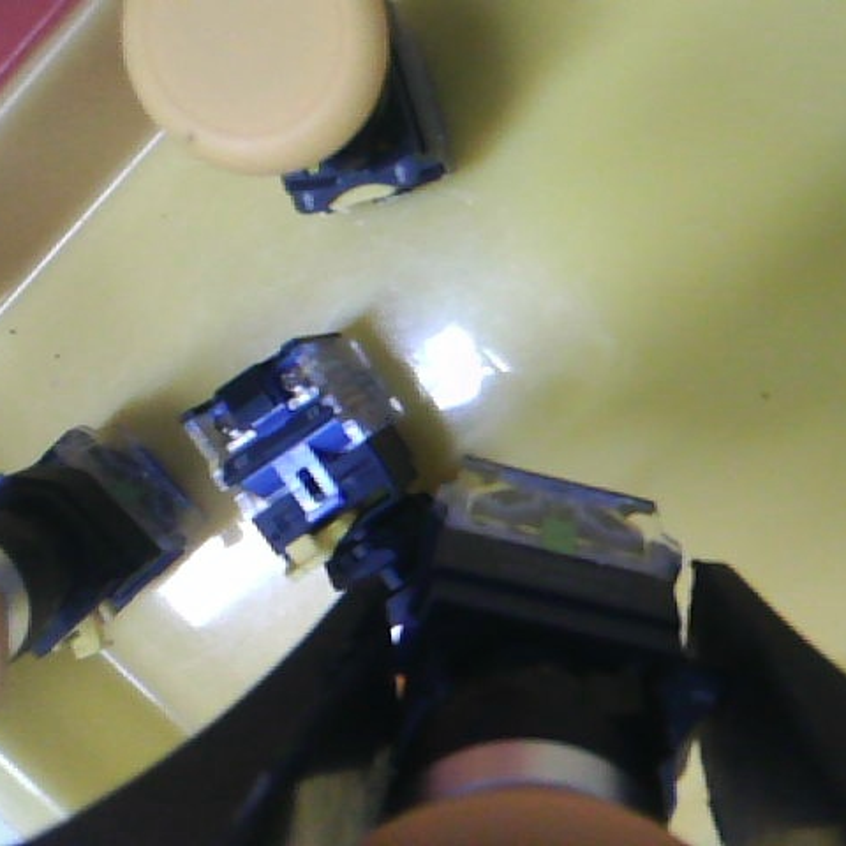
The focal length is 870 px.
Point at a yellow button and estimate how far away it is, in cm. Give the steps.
Pixel: (263, 83)
Opposite edges: (134, 87), (381, 87)
Apparent size = 381 - 134 = 247 px
Actual size ≈ 3.6 cm
Depth = focal length * actual size / apparent size = 870 * 3.6 / 247 = 12.7 cm
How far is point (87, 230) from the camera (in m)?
0.208
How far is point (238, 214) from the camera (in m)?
0.206
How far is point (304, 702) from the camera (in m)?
0.082
